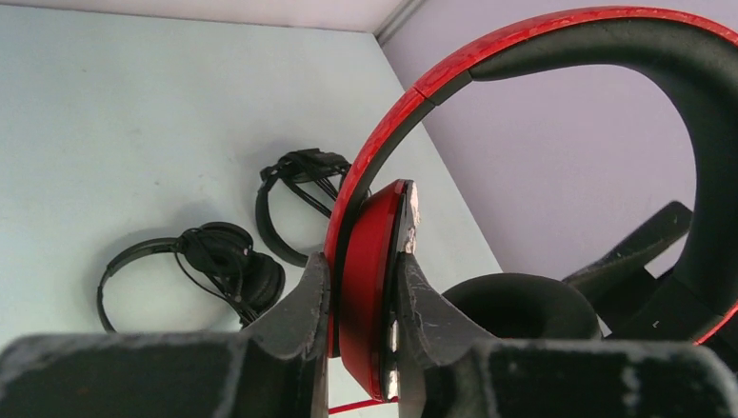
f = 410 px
Compute the depth of point (494, 138) in camera coordinates.
Options: 20.4 in | 33.7 in
33.7 in
Compute the depth of point (199, 222) in camera coordinates.
Options: 9.6 in | 4.6 in | 2.2 in | 20.0 in
20.0 in
Compute the depth of point (583, 53) in camera coordinates.
Options: 4.9 in | 10.2 in | 1.1 in | 2.3 in
4.9 in
Compute the depth of point (237, 122) in camera coordinates.
Options: 103.3 in | 11.4 in | 49.5 in | 23.7 in
23.7 in
Compute the depth of point (224, 308) in camera coordinates.
Options: 4.6 in | 2.3 in | 9.4 in | 19.0 in
19.0 in
Compute the depth of point (688, 145) in camera coordinates.
Options: 38.8 in | 25.7 in
25.7 in
Find the distance between point (561, 36) and the camera.
Options: 7.8 in | 4.7 in | 1.7 in | 2.9 in
4.7 in
Distance, point (583, 53) to point (224, 308)?
Options: 36.4 in | 18.1 in | 25.7 in
18.1 in
